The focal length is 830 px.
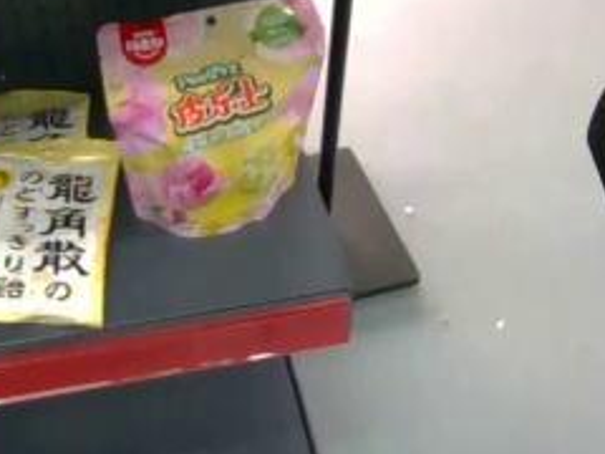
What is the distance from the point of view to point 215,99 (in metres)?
0.641

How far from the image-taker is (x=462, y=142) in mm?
1597

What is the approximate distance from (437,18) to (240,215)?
1213 mm

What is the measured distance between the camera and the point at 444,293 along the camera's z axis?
4.515 ft

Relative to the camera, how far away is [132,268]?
2.307 feet

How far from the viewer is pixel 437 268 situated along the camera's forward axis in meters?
1.409

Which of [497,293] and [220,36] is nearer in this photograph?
[220,36]

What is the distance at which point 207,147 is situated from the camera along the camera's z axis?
663 millimetres

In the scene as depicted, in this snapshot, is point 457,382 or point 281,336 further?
point 457,382

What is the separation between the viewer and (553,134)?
1.627m

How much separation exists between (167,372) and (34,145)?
0.814 ft

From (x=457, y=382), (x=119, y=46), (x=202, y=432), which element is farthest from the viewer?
(x=457, y=382)

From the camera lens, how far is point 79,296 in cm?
66.2

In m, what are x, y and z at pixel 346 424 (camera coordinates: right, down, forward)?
(0.060, 0.277, 1.221)

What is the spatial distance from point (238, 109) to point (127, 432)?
0.543m

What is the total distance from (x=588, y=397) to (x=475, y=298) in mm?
211

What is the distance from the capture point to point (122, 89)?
612mm

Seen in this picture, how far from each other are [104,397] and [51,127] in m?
0.420

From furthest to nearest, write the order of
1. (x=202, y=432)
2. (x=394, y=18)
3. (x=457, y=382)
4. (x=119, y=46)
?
(x=394, y=18), (x=457, y=382), (x=202, y=432), (x=119, y=46)

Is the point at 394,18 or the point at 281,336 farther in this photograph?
the point at 394,18

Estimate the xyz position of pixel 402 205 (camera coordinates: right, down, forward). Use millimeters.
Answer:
(172, -38, 1485)

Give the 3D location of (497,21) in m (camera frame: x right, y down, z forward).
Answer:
(0.419, -0.443, 1.819)

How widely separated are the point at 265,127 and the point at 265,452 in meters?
0.512
